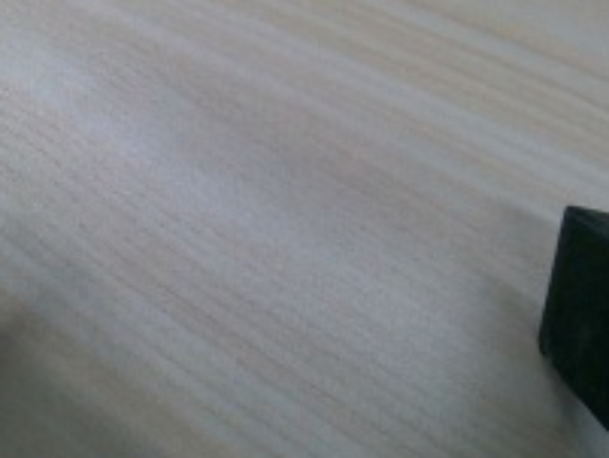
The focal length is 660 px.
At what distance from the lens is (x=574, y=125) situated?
0.423ft

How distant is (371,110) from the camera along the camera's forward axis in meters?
0.124

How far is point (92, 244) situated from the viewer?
4.16 inches

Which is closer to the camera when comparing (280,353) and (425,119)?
(280,353)

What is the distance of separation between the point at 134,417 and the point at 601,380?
6.1 centimetres

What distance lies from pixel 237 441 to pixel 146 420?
0.014m

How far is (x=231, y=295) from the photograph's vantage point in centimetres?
10.5

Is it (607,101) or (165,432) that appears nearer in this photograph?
(165,432)

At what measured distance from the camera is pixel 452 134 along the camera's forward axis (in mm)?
124

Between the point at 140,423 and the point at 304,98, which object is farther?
the point at 304,98

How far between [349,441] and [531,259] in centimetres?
4.3

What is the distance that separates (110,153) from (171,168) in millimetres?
11

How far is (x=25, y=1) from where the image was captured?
12.4cm

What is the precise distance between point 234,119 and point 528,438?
0.226ft

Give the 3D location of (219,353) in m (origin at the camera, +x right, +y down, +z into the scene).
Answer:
(-0.013, 0.019, 0.101)

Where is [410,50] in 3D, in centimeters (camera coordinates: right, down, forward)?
(2.0, -3.5, 13.2)

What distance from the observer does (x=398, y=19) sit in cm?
13.5

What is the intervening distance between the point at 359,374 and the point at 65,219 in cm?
5.3

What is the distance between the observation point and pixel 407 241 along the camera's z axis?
0.375 feet

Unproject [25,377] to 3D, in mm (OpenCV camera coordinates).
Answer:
(-42, 22, 95)

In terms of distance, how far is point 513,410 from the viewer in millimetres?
105
